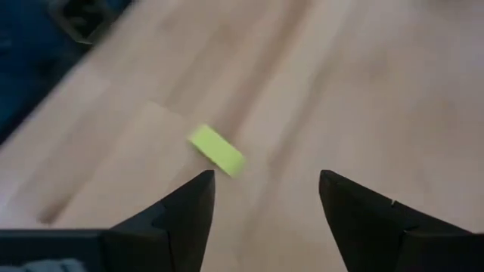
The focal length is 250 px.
Find the true width of the yellow eraser. Measure in mm. Just the number.
Answer:
19
distance from camera to the yellow eraser (mm)? Just the number.
Answer:
207
